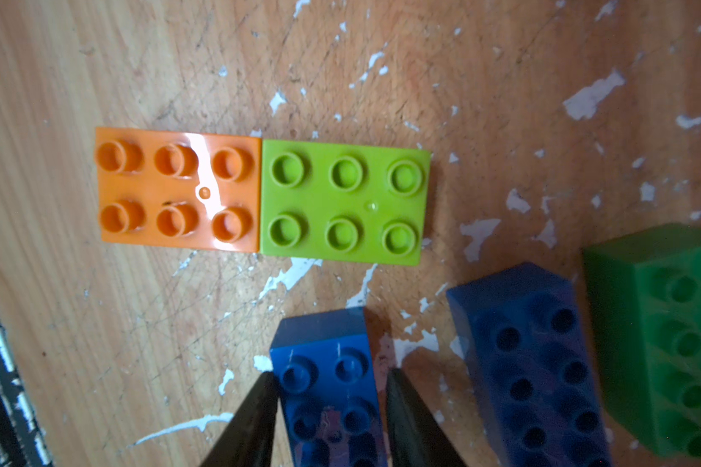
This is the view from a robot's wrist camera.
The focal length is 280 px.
Is less or more of the orange brick seen at (178, 183) found on the photo's left half than on its right half?
=> more
A robot computes the horizontal offset from the lime brick seen at (342, 194) to the orange brick seen at (178, 183) in image pixels, with x increasing rightward. Is that offset negative or positive?
=> negative
